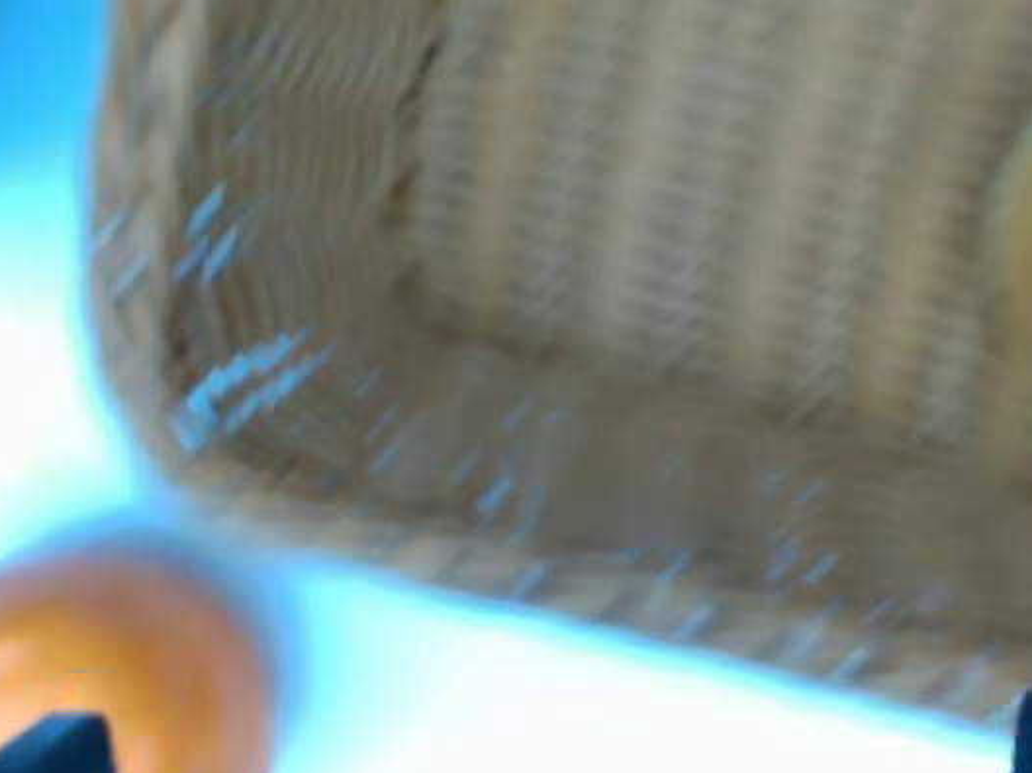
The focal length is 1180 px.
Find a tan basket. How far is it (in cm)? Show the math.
Location: (682, 337)
Endpoints: (100, 355), (1029, 355)
Span in pixels = 1029 - 100 = 929 px
Physical span: about 16.4 cm
Depth = focal length * physical span / span in pixels = 1180 * 16.4 / 929 = 20.8 cm
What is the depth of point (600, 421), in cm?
21.4
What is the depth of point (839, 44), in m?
0.213
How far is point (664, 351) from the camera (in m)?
0.226
